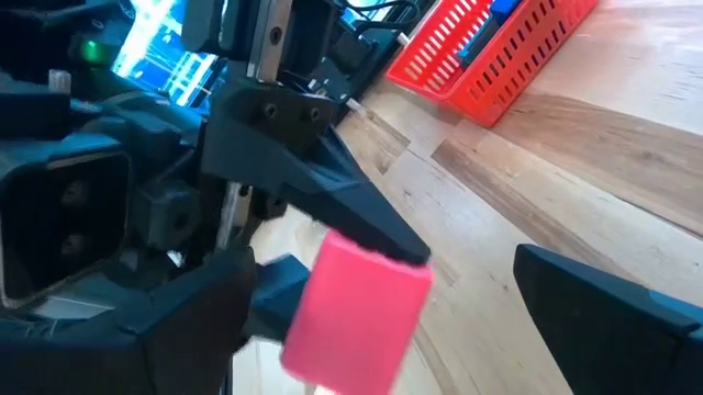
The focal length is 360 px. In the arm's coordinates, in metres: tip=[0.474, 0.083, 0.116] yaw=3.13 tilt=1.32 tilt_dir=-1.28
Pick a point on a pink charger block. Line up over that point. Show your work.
Pink charger block: at (367, 291)
Going straight down, the gripper lands at: (394, 258)
Gap right in the picture ≈ -0.003 m
Gap up in the picture ≈ -0.015 m
Picture right, in the arm's axes = (cos(yaw), sin(yaw)) = (cos(3.13), sin(3.13)) = (-1.000, 0.012)
Picture up, in the arm's axes = (-sin(yaw), cos(yaw)) = (-0.012, -1.000)
Move = gap right * picture right + gap up * picture up = -0.003 * (-1.000, 0.012) + (-0.015) * (-0.012, -1.000) = (0.003, 0.015) m
New position = tip + move = (0.474, 0.083) + (0.003, 0.015) = (0.477, 0.098) m
Length of the move = sqrt(0.003^2 + 0.015^2) = 0.015 m
Lined up before moving (within 0.02 m)? 0.015 < 0.02, so yes
